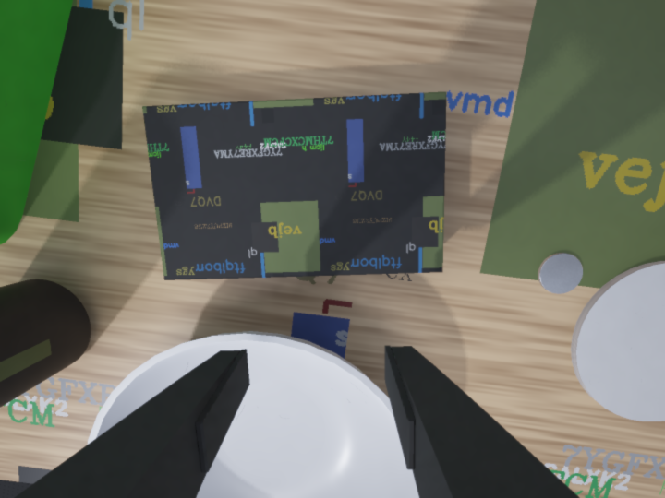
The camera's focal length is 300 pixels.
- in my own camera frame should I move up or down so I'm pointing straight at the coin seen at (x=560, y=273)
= up
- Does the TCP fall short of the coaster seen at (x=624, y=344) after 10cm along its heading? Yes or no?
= No
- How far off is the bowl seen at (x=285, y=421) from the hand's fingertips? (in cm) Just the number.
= 9.2
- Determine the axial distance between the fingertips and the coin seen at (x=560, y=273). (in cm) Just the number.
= 5.8
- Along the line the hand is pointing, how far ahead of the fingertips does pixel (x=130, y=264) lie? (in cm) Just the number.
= 6.2
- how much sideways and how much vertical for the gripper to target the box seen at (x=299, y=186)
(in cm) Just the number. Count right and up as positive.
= -0.9, +6.3
